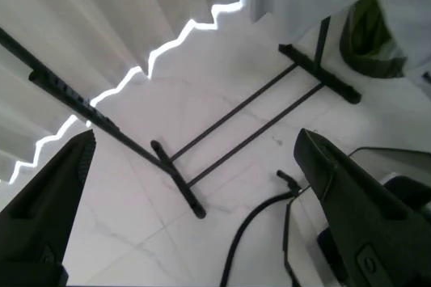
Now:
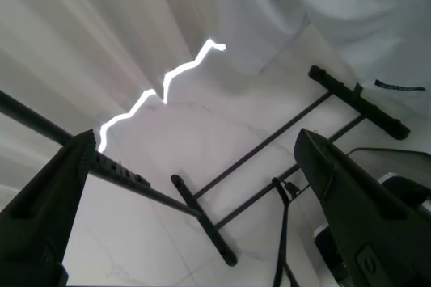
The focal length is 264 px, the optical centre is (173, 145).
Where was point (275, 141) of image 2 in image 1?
[245, 108]
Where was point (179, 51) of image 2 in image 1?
[162, 30]
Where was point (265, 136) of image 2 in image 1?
[236, 104]
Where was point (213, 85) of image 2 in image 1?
[193, 61]
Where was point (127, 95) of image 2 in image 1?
[114, 71]
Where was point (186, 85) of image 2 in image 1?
[168, 62]
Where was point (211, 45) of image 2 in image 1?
[193, 26]
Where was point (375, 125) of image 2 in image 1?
[333, 92]
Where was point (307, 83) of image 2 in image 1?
[276, 57]
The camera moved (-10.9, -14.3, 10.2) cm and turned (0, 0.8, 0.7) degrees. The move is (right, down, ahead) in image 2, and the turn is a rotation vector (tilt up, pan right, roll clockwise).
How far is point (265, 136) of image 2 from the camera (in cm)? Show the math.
Match in image 1: (236, 104)
Lens distortion: small
With the camera's turn undone = (236, 104) rotated by (0, -0.8, -0.7) degrees = (232, 103)
Disparity in x = 232 - 265 = -33 px
Pixels from centre = 232 - 173 = 59 px
Depth = (focal length * move right - pixels from centre * move ahead) / disparity = (264 * (-10.9) - 59 * 10.2) / (-33) = (-2877.6 - 601.8) / (-33) = -3479.4 / (-33) = 105.4 cm
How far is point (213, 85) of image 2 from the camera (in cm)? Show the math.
Match in image 1: (193, 61)
Lens distortion: small
With the camera's turn undone = (193, 61) rotated by (0, -0.8, -0.7) degrees = (188, 61)
Disparity in x = 188 - 213 = -25 px
Pixels from centre = 188 - 173 = 15 px
Depth = (focal length * move right - pixels from centre * move ahead) / disparity = (264 * (-10.9) - 15 * 10.2) / (-25) = (-2877.6 - 153) / (-25) = -3030.6 / (-25) = 121.2 cm
